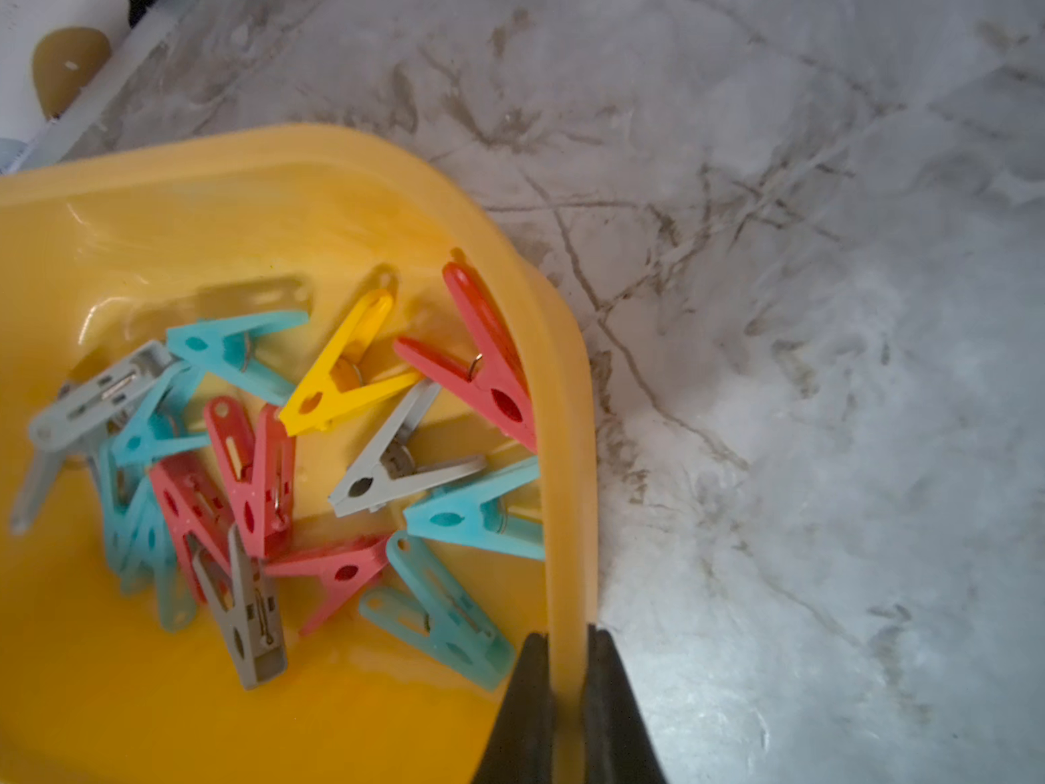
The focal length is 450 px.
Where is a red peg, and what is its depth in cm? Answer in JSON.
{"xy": [345, 564], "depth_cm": 14.8}
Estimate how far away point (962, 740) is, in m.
0.121
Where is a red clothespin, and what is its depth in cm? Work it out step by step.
Position in the image: (256, 458)
Edges: (240, 402), (285, 548)
Apparent size = √((285 − 240)² + (548 − 402)²) = 153 px
Real size ≈ 5.1 cm
Distance = focal length × real size ÷ apparent size = 450 × 5.1 ÷ 153 = 15.0 cm
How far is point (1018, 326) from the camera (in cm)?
10.3
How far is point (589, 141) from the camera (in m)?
0.124
